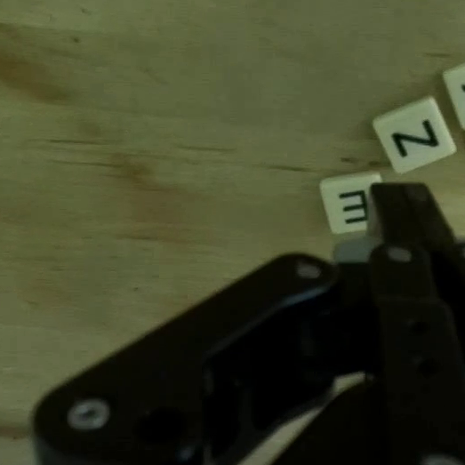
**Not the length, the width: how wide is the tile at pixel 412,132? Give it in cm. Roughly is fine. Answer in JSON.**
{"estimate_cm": 2}

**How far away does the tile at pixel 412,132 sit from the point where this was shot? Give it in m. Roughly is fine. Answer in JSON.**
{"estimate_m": 0.19}

